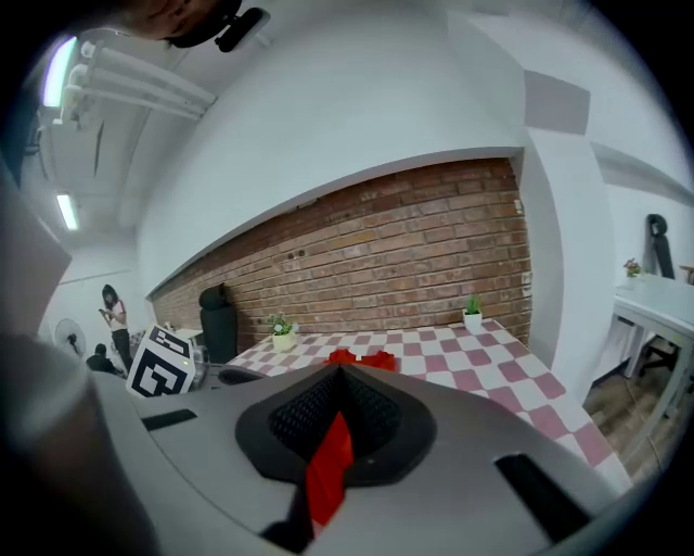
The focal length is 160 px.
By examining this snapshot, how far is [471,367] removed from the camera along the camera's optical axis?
14.16 inches

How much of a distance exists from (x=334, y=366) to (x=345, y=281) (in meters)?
0.667

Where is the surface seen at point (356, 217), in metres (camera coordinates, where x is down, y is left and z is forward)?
(-0.297, -0.063, 0.703)

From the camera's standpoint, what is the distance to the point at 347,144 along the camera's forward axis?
522 mm

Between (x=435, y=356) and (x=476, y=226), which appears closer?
(x=435, y=356)

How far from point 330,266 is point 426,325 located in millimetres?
525

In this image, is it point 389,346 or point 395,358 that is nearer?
point 395,358

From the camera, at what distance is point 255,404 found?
51 mm

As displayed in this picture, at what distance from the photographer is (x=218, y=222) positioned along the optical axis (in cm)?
82.4

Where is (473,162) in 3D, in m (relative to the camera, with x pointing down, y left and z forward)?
(-0.513, -0.553, 0.485)

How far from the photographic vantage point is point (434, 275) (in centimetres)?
63.4

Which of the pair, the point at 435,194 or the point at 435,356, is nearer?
the point at 435,356

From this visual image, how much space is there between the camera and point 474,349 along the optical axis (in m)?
0.426

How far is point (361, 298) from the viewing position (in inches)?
29.89

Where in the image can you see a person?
[112,316]

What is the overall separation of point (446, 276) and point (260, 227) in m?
1.005

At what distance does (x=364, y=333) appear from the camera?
2.486 feet

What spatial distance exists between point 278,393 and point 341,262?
0.718 meters
